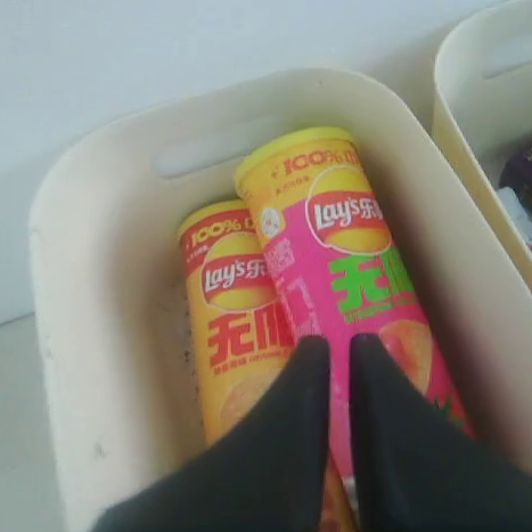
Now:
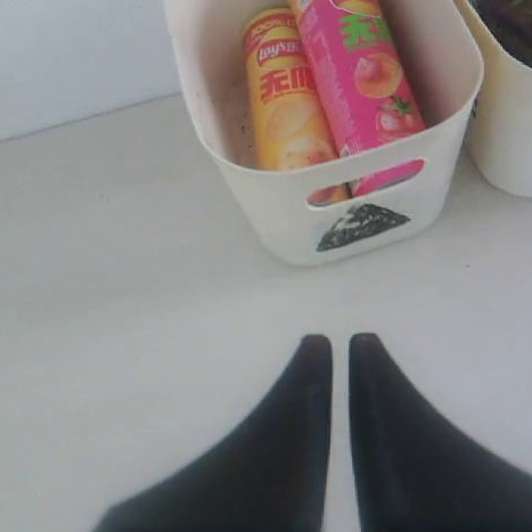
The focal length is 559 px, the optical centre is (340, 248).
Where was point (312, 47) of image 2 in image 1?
[287, 295]
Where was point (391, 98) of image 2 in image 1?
hidden
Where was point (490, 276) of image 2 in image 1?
out of view
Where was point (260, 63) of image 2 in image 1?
[207, 296]
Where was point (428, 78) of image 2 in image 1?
[468, 337]
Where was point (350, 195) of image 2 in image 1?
out of view
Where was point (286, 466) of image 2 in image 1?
on the gripper
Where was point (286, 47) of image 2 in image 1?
[246, 270]
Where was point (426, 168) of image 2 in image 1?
out of view
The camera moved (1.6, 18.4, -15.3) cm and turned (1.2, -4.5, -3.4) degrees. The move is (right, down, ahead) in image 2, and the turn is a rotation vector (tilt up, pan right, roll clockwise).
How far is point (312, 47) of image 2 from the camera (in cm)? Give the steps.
Match in image 1: (287, 295)
Lens distortion: small
With the camera's turn undone = (287, 295) rotated by (-1.2, 4.5, 3.4) degrees = (328, 305)
Shift in y = 305 - 47 = 258 px
Pixels from centre = 305 - 248 = 57 px
Depth = (focal length · move down - pixels from centre · move ahead) / shift = (559 · 18.4 - 57 · (-15.3)) / 258 = (10285.6 - (-872.1)) / 258 = 11157.7 / 258 = 43.2 cm
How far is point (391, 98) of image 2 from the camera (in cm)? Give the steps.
Match in image 1: hidden, so can't triangulate
Depth by eye ≈ 39.9 cm
